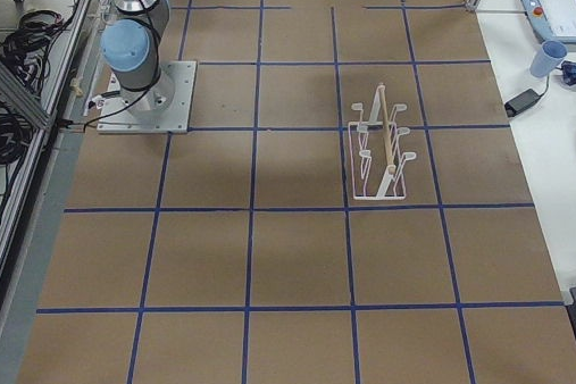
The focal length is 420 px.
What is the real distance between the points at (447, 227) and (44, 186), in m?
1.826
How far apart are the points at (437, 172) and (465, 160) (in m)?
0.083
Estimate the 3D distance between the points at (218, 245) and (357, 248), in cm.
33.5
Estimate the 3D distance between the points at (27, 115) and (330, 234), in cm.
160.3
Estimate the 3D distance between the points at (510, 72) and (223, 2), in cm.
98.5
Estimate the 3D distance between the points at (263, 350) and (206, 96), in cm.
71.0
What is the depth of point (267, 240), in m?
1.023
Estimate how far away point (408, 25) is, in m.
1.379
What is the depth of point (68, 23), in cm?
230.6
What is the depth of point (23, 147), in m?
1.884
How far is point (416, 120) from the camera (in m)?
1.190
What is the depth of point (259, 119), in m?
1.196
